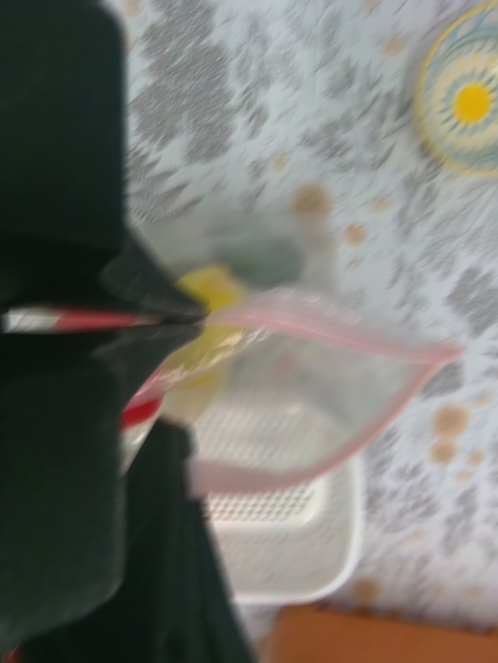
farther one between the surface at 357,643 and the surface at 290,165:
The surface at 357,643.
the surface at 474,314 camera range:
423 millimeters.
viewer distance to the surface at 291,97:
382 millimeters.
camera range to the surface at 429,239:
407 millimeters.
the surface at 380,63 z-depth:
368 millimeters.
